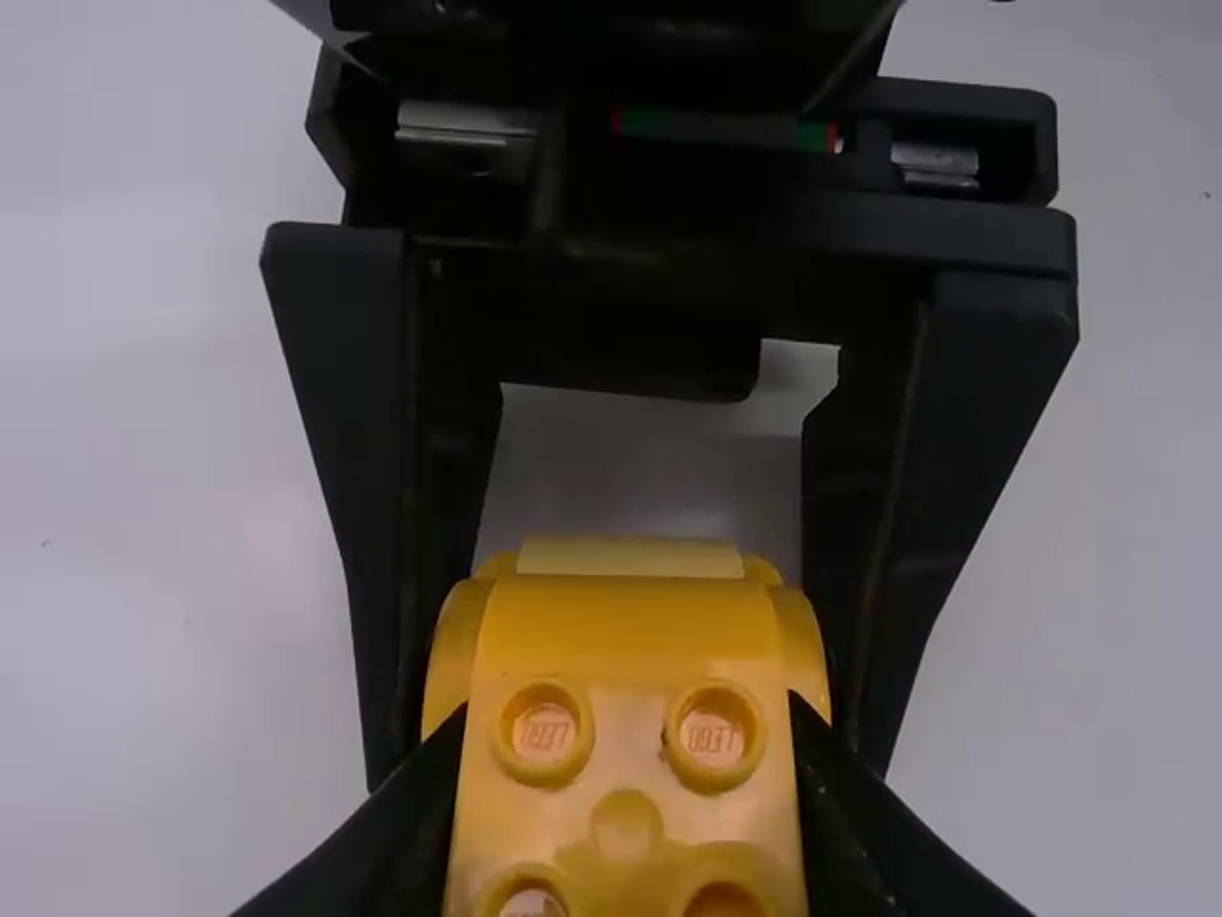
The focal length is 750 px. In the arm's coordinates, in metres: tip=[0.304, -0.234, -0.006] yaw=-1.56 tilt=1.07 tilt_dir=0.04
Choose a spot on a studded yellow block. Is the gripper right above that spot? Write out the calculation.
Studded yellow block: pixel (625, 782)
Spot straight below the gripper: (631, 736)
Error right in the picture ≈ 0.001 m
Error up in the picture ≈ -0.010 m
Picture right, in the arm's axes = (cos(yaw), sin(yaw)) = (cos(-1.56), sin(-1.56)) = (0.011, -1.000)
Picture up, in the arm's axes = (-sin(yaw), cos(yaw)) = (1.000, 0.011)
Move = error right × picture right + error up × picture up = 0.001 × (0.011, -1.000) + (-0.010) × (1.000, 0.011) = (-0.010, -0.001) m
Goal = tip + move = (0.304, -0.234) + (-0.010, -0.001) = (0.294, -0.235) m
Distance to move = √((-0.010)² + (-0.001)²) = 0.010 m
Lined up (within 0.02 m)? 0.010 < 0.02, so yes
